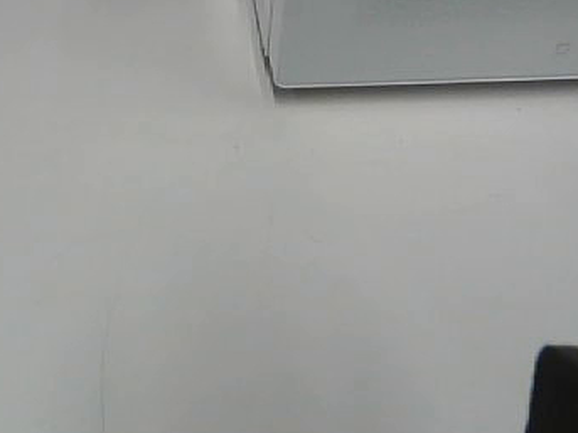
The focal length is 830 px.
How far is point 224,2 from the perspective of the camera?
0.612 metres

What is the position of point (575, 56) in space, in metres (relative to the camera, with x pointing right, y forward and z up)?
(0.178, 0.549, 0.101)

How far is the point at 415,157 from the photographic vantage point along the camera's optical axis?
0.520 m

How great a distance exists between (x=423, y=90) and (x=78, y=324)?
11.02 inches

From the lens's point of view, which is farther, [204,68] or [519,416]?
[204,68]

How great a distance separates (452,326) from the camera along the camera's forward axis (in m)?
0.440

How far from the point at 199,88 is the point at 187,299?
170mm

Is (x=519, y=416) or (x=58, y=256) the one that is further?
(x=58, y=256)

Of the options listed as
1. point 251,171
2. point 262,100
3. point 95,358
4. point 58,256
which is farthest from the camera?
point 262,100

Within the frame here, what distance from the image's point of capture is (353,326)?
43.4 cm

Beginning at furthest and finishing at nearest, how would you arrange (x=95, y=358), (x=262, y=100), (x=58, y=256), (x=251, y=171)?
(x=262, y=100)
(x=251, y=171)
(x=58, y=256)
(x=95, y=358)

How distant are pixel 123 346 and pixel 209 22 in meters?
0.276

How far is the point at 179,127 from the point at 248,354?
0.170 m

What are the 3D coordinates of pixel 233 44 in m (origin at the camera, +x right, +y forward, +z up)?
(-0.039, 0.580, 0.121)

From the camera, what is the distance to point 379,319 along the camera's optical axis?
1.436 feet

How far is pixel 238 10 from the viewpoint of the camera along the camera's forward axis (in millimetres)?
605

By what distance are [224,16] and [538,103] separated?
0.728 feet

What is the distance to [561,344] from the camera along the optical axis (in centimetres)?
43.9

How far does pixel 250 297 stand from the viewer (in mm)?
439

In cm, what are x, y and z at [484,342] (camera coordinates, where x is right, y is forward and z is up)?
(9.7, 43.5, -6.3)

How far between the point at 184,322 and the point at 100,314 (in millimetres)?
44

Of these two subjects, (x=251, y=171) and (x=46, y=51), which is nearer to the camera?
(x=251, y=171)

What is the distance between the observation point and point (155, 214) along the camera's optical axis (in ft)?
1.542
